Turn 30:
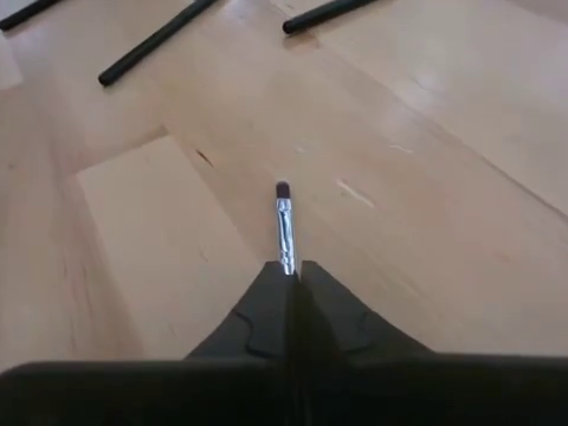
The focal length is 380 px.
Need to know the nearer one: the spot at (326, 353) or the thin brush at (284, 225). the spot at (326, 353)
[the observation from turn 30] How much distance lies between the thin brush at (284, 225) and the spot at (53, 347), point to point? 67 millimeters
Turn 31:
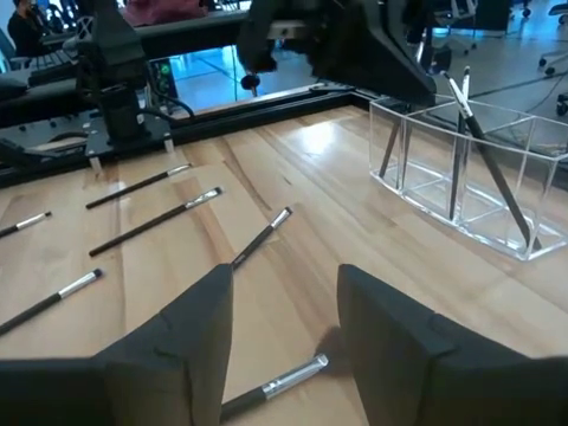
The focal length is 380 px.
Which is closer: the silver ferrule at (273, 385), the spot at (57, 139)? the silver ferrule at (273, 385)
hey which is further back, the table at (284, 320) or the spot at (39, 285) the spot at (39, 285)
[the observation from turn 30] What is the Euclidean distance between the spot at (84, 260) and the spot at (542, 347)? 118 millimeters
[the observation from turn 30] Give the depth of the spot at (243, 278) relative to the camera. 101 millimeters
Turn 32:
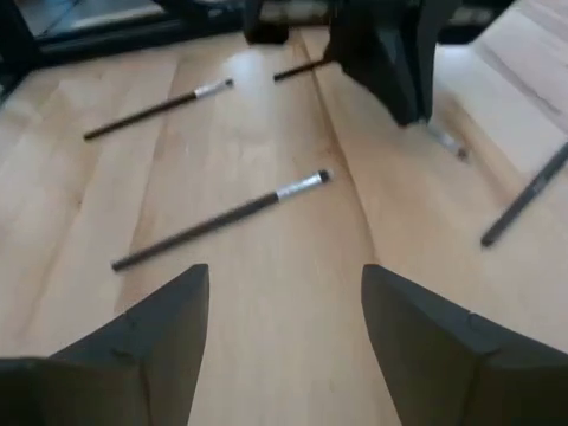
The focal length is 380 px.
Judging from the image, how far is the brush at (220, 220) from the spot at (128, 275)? 61 millimeters
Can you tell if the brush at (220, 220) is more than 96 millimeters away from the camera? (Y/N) Y
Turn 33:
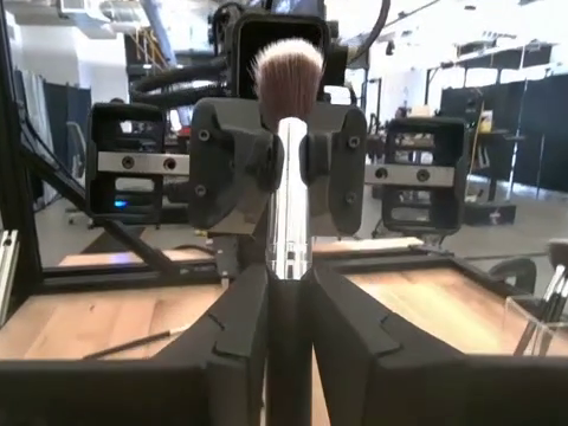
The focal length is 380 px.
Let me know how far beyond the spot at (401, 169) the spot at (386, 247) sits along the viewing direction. 588 millimeters
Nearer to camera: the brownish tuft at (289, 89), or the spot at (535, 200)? the brownish tuft at (289, 89)
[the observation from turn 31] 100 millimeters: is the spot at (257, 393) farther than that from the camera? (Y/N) Y
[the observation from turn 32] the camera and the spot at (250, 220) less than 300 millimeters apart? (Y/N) Y
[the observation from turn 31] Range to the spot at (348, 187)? 401 millimeters
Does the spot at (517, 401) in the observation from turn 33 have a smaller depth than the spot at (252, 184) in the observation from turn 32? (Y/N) Y
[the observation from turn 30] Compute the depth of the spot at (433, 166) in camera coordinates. 127 millimeters
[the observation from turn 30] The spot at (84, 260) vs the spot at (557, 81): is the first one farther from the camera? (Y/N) N
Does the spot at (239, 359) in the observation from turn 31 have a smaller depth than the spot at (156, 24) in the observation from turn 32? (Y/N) Y
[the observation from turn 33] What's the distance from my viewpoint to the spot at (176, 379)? 34 millimeters
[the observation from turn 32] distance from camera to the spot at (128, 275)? 207 millimeters
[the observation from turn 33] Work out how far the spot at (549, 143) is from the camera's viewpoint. 4606 millimeters
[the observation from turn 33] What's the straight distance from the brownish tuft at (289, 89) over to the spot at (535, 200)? 5630 millimeters
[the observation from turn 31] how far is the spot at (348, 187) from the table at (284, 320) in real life 189 millimeters
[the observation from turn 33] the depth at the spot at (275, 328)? 96 millimeters
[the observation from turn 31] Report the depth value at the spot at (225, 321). 84 millimeters
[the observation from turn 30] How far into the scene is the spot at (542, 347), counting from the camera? 95 millimeters
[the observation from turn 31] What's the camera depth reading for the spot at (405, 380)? 72 millimeters
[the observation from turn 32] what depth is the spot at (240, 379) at 162 millimeters
